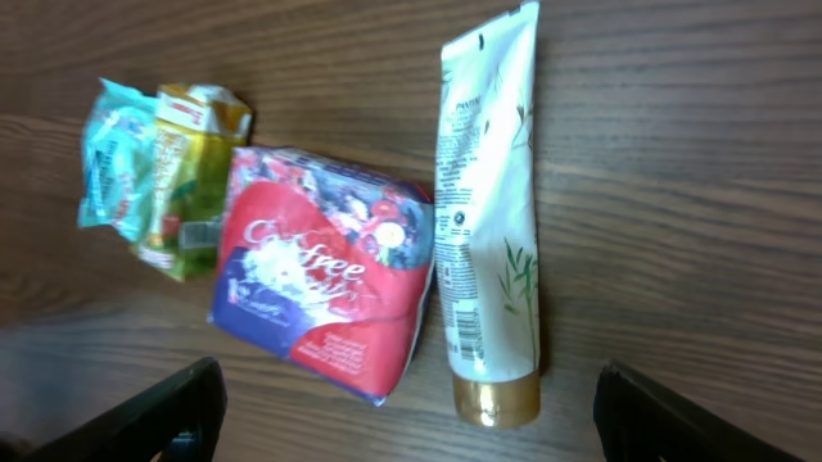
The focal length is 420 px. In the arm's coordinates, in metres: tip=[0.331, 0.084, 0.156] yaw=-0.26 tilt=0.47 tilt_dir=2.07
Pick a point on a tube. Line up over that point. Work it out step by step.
Tube: pixel (486, 226)
Going straight down, the gripper lands at: (489, 278)
Error right in the picture ≈ -0.003 m
Error up in the picture ≈ 0.025 m
Picture right, in the arm's axes = (cos(yaw), sin(yaw)) = (cos(-0.26), sin(-0.26)) = (0.966, -0.257)
Picture up, in the arm's axes = (-sin(yaw), cos(yaw)) = (0.257, 0.966)
Move = error right × picture right + error up × picture up = -0.003 × (0.966, -0.257) + 0.025 × (0.257, 0.966) = (0.004, 0.025) m
Target = tip + move = (0.331, 0.084) + (0.004, 0.025) = (0.335, 0.109) m
Distance to move = √(0.004² + 0.025²) = 0.025 m
Lined up before the move (within 0.02 m)? 0.025 ≥ 0.02, so no
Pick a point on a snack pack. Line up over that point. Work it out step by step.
Snack pack: pixel (324, 280)
Going straight down, the gripper lands at: (489, 278)
Error right in the picture ≈ -0.085 m
Error up in the picture ≈ -0.004 m
Picture right, in the arm's axes = (cos(yaw), sin(yaw)) = (cos(-0.26), sin(-0.26)) = (0.966, -0.257)
Picture up, in the arm's axes = (-sin(yaw), cos(yaw)) = (0.257, 0.966)
Move = error right × picture right + error up × picture up = -0.085 × (0.966, -0.257) + (-0.004) × (0.257, 0.966) = (-0.083, 0.018) m
Target = tip + move = (0.331, 0.084) + (-0.083, 0.018) = (0.248, 0.102) m
Distance to move = √((-0.083)² + 0.018²) = 0.085 m
Lined up before the move (within 0.02 m)? 0.085 ≥ 0.02, so no
